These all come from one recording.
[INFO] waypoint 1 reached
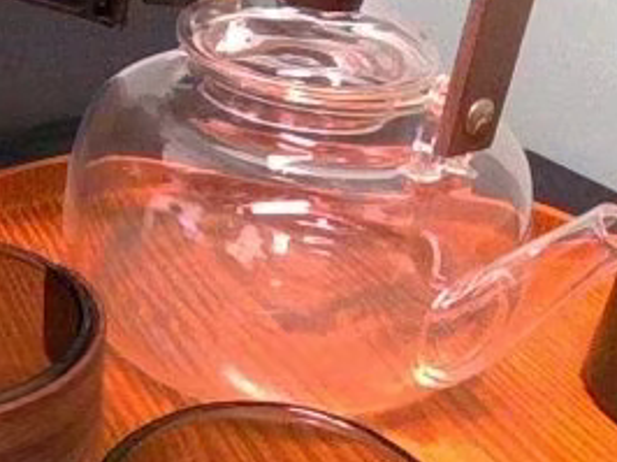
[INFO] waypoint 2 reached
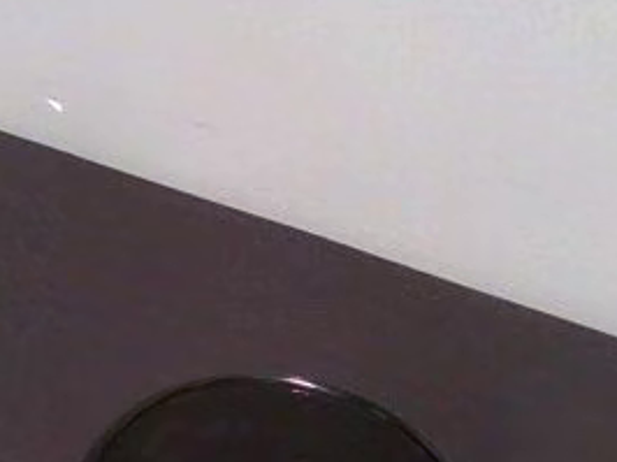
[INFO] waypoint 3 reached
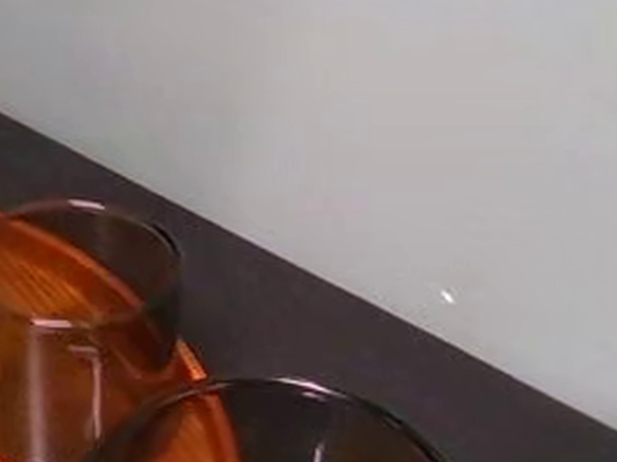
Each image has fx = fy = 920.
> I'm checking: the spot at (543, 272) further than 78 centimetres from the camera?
No
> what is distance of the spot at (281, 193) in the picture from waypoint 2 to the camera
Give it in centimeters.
Close to 34.3 centimetres.
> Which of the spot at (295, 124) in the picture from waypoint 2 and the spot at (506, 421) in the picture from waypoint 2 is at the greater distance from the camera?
The spot at (295, 124) in the picture from waypoint 2 is the more distant one.
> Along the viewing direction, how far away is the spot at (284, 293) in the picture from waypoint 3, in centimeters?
About 39.1 centimetres from the camera.
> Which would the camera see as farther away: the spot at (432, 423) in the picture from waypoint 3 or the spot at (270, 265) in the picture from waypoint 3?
The spot at (270, 265) in the picture from waypoint 3, it's more distant.
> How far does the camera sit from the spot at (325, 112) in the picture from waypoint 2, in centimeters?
Roughly 32.3 centimetres.
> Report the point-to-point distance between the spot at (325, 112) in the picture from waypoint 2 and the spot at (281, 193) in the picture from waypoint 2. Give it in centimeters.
Looks like 3.7 centimetres.
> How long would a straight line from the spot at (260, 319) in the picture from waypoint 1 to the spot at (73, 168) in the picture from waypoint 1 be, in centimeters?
Around 7.8 centimetres, point to point.
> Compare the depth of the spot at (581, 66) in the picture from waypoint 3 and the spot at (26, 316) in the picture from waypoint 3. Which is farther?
The spot at (581, 66) in the picture from waypoint 3 is more distant.
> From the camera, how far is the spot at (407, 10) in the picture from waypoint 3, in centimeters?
Close to 35.5 centimetres.
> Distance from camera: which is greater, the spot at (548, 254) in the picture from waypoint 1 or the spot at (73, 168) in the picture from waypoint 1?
The spot at (73, 168) in the picture from waypoint 1 lies farther out.
